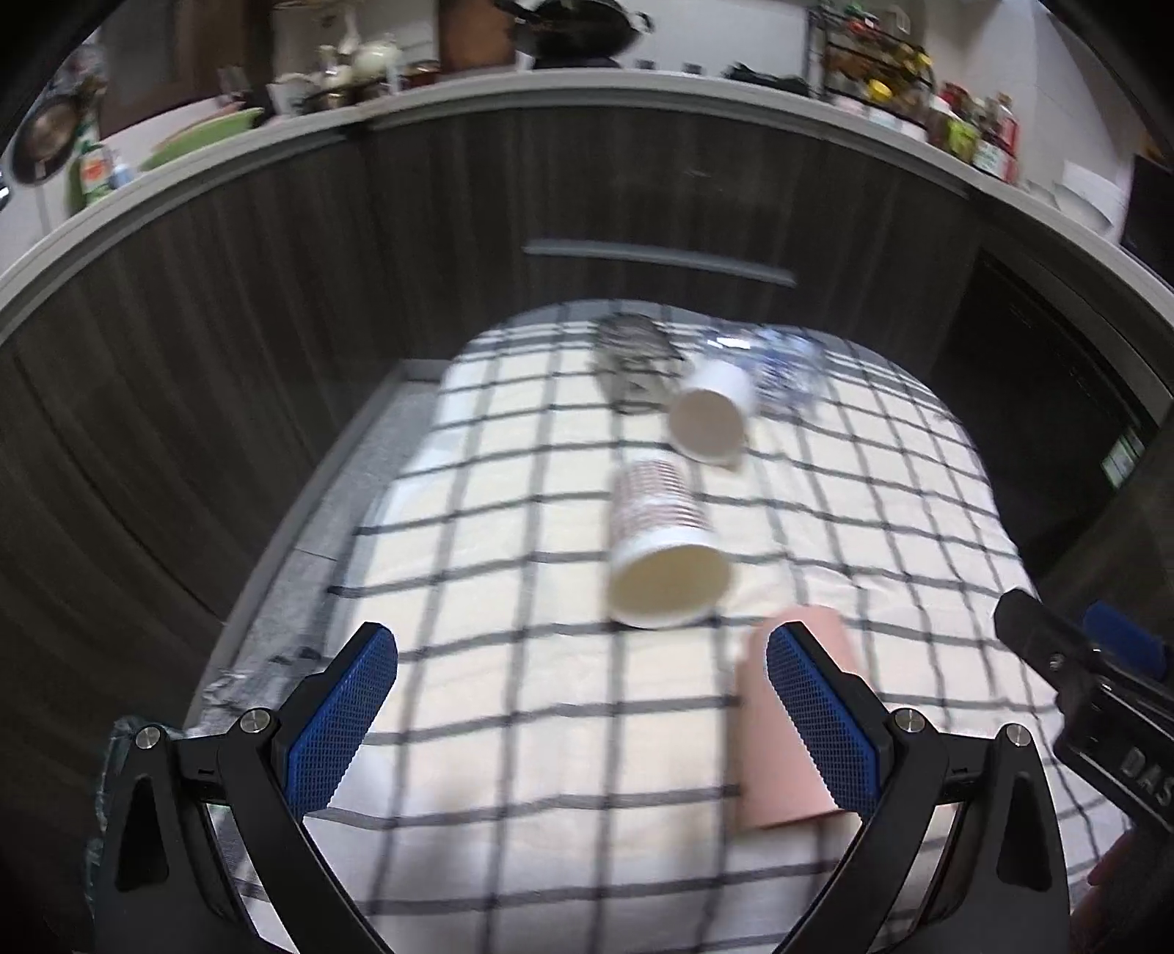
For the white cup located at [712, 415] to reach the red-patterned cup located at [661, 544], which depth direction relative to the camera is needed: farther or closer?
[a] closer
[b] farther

a

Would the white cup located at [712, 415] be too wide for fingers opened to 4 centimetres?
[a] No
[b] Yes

b

